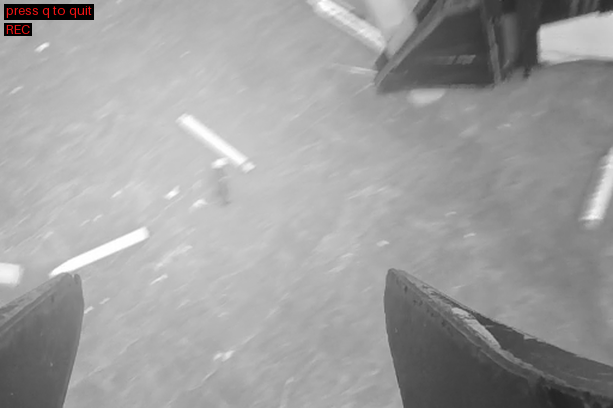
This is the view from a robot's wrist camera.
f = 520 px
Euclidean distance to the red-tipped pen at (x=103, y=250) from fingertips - 27.9 centimetres
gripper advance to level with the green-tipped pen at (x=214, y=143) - 26.4 centimetres
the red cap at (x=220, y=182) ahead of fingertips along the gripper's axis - 22.0 centimetres
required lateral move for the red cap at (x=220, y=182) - Left
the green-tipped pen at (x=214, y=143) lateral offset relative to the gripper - Left by 1.8 centimetres
